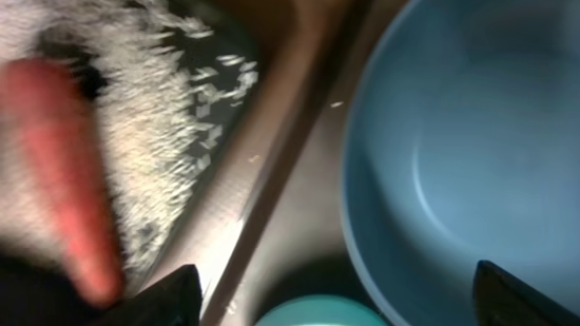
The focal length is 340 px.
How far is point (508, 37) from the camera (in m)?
0.180
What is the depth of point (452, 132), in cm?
19.0
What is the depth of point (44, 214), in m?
0.172
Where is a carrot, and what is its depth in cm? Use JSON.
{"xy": [43, 102], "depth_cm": 15.6}
